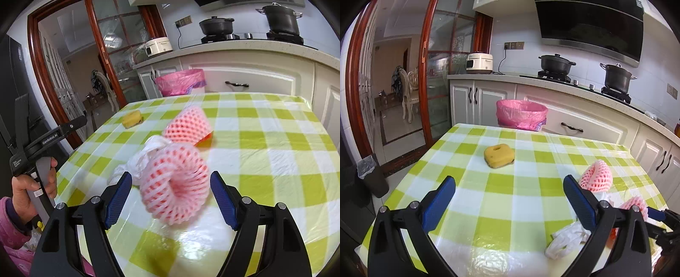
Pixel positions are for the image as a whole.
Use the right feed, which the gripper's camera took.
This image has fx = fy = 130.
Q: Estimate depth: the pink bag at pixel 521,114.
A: It's 51.2 cm away.
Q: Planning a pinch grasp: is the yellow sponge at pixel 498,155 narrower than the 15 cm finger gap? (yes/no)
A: Yes.
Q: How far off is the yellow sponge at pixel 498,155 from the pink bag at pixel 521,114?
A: Straight line: 25.9 cm.
